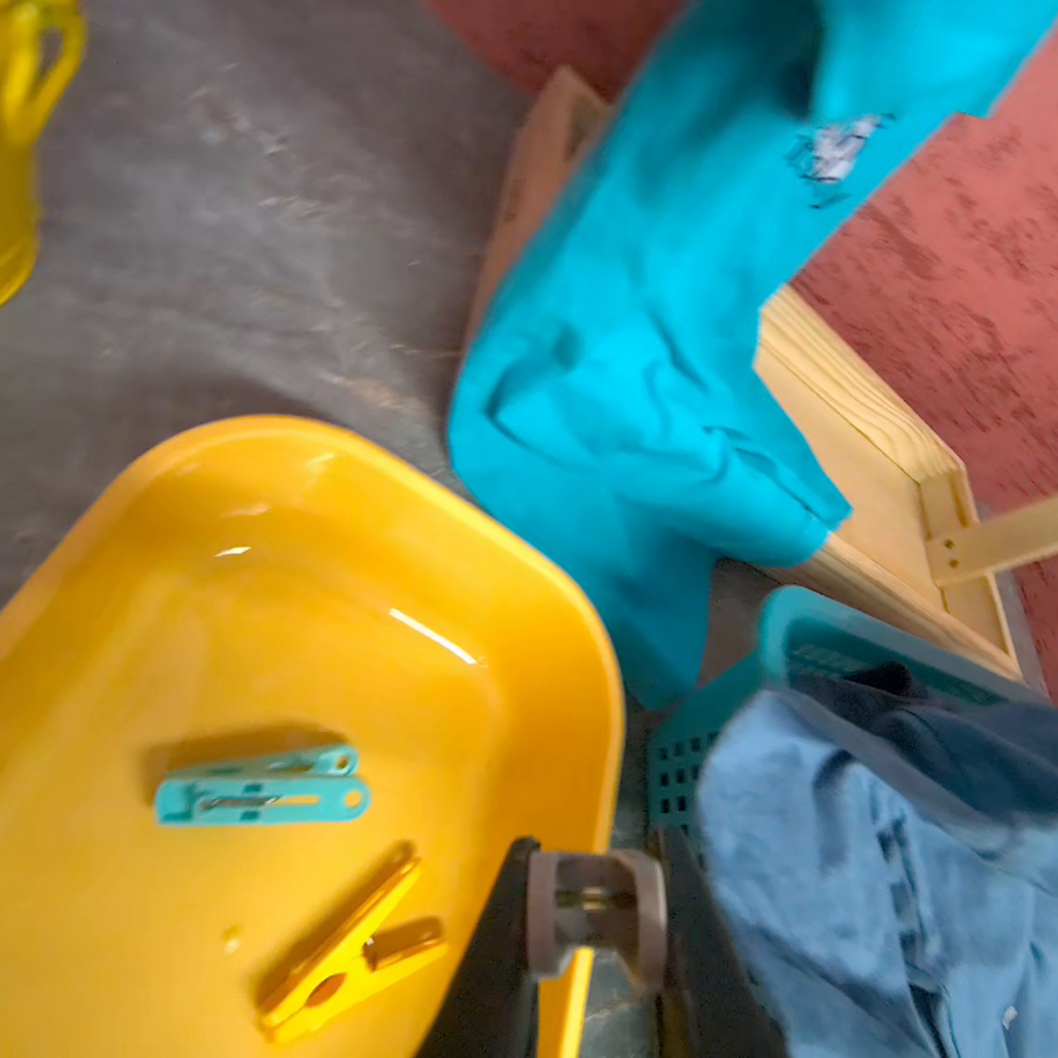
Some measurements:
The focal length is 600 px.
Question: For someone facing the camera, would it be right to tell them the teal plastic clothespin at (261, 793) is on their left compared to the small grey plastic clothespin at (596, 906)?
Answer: No.

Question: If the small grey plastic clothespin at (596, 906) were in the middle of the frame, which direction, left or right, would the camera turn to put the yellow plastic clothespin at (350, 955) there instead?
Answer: Left.

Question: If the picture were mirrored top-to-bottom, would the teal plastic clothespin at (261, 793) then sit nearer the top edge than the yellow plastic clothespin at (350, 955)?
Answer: No.

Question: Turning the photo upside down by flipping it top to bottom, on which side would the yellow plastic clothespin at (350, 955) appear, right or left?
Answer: Left.

